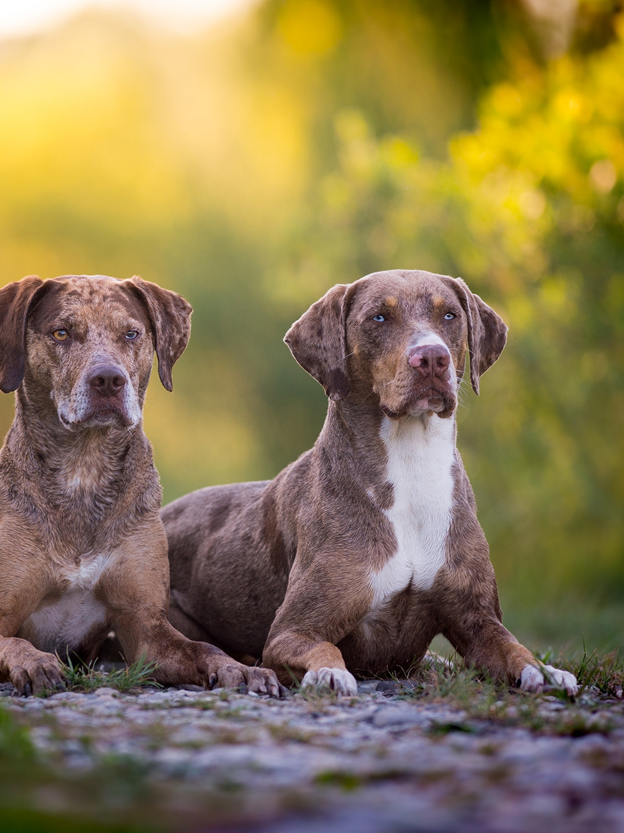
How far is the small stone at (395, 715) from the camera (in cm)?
458.2
